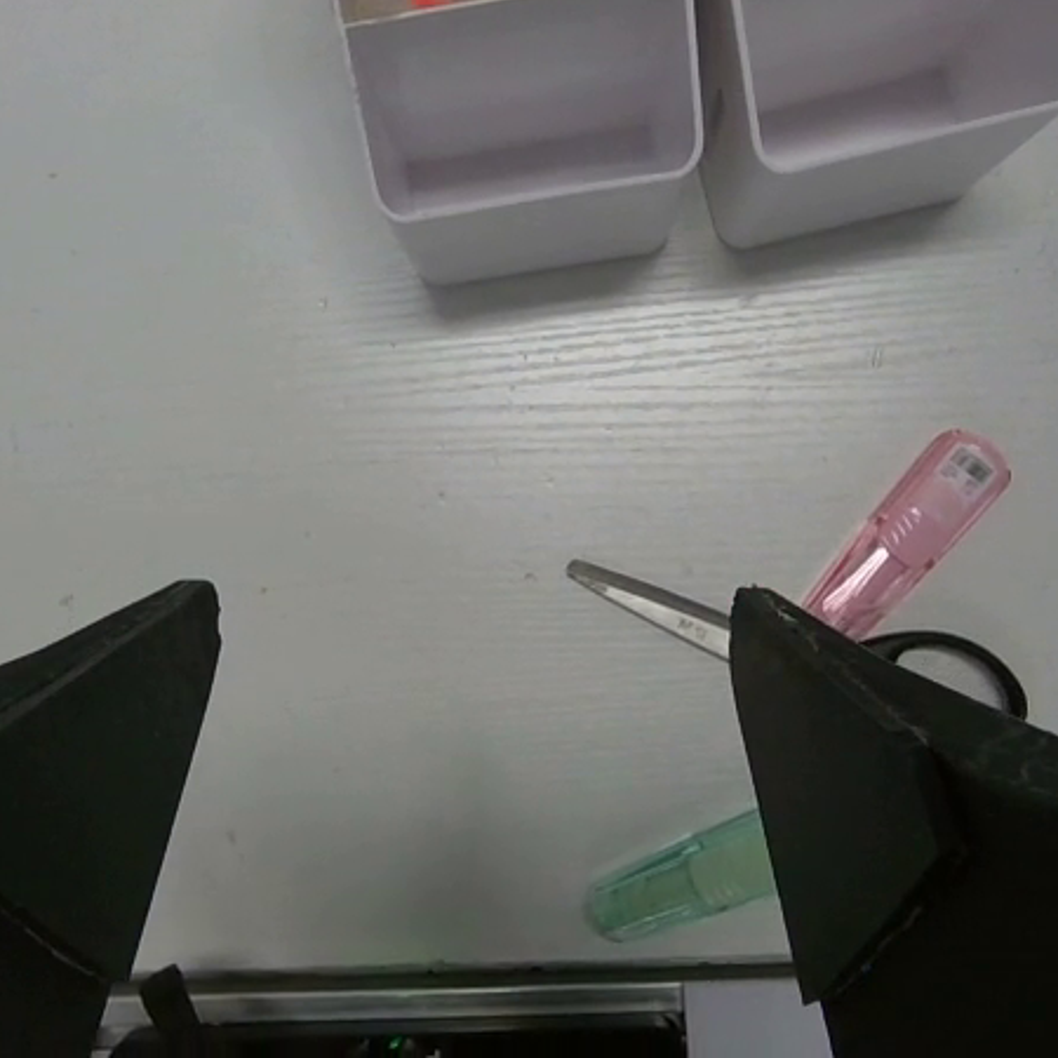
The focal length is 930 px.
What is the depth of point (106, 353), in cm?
34.3
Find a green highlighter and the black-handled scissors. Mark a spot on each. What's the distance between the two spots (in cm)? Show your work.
Green highlighter: pixel (673, 882), depth ≈ 30.7 cm
Black-handled scissors: pixel (673, 607), depth ≈ 32.1 cm
Offset in the image plane ≈ 9.1 cm
Depth offset = 32.1 - 30.7 = 1.4 cm
Distance = √(offset in the image plane² + depth offset²) = √(9.1² + 1.4²) = 9.2 cm
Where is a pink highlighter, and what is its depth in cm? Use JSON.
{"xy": [908, 530], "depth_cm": 30.5}
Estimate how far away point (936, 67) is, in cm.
31.9
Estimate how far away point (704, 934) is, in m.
0.31
